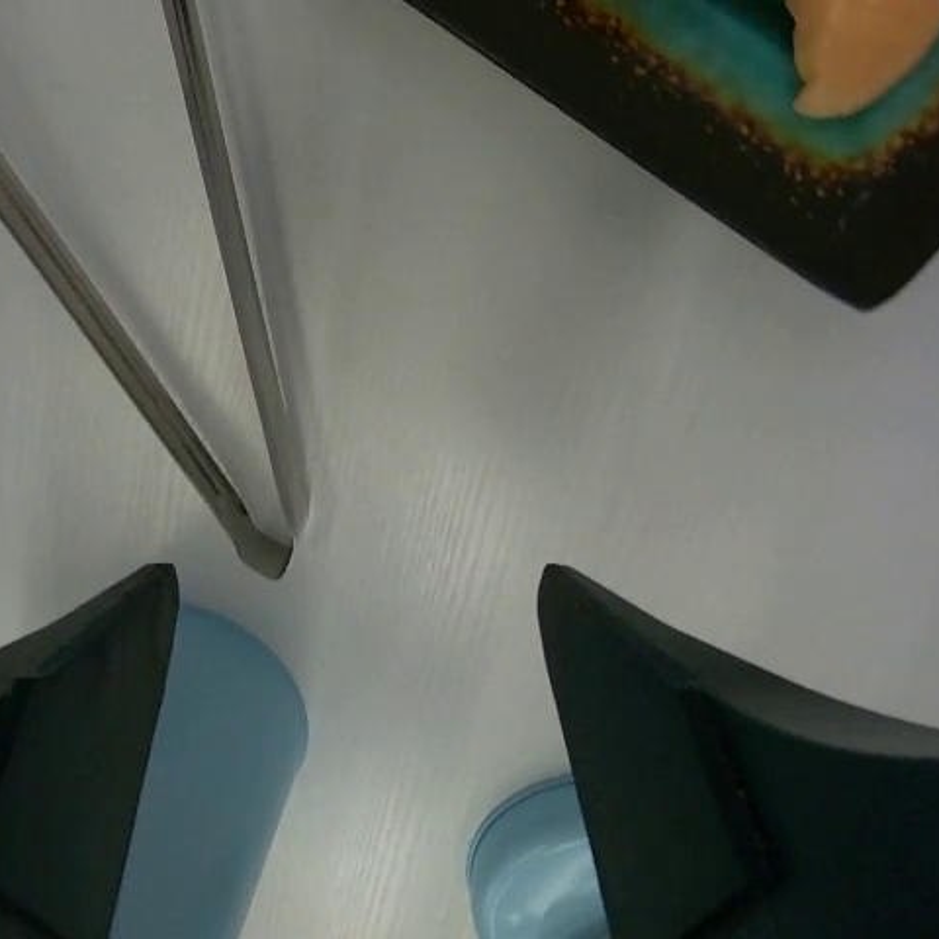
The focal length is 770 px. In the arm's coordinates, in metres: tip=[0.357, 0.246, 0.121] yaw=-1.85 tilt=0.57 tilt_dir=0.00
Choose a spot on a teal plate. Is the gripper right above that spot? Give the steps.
Teal plate: pixel (689, 83)
Going straight down, the gripper lands at: (417, 428)
Error right in the picture ≈ 0.070 m
Error up in the picture ≈ 0.100 m
Picture right, in the arm's axes = (cos(yaw), sin(yaw)) = (cos(-1.85), sin(-1.85)) = (-0.276, -0.961)
Picture up, in the arm's axes = (-sin(yaw), cos(yaw)) = (0.961, -0.276)
Move = error right * picture right + error up * picture up = 0.070 * (-0.276, -0.961) + 0.100 * (0.961, -0.276) = (0.077, -0.095) m
Goal = tip + move = (0.357, 0.246) + (0.077, -0.095) = (0.434, 0.151) m
Length of the move = sqrt(0.077^2 + (-0.095)^2) = 0.122 m
Lined up (within 0.02 m)? 0.122 >= 0.02, so no
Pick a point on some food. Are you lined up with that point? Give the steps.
Food: pixel (857, 47)
Going straight down, the gripper lands at: (417, 428)
Error right in the picture ≈ 0.108 m
Error up in the picture ≈ 0.106 m
Picture right, in the arm's axes = (cos(yaw), sin(yaw)) = (cos(-1.85), sin(-1.85)) = (-0.276, -0.961)
Picture up, in the arm's axes = (-sin(yaw), cos(yaw)) = (0.961, -0.276)
Move = error right * picture right + error up * picture up = 0.108 * (-0.276, -0.961) + 0.106 * (0.961, -0.276) = (0.072, -0.133) m
Goal = tip + move = (0.357, 0.246) + (0.072, -0.133) = (0.429, 0.113) m
Length of the move = sqrt(0.072^2 + (-0.133)^2) = 0.151 m
Lined up (within 0.02 m)? 0.151 >= 0.02, so no
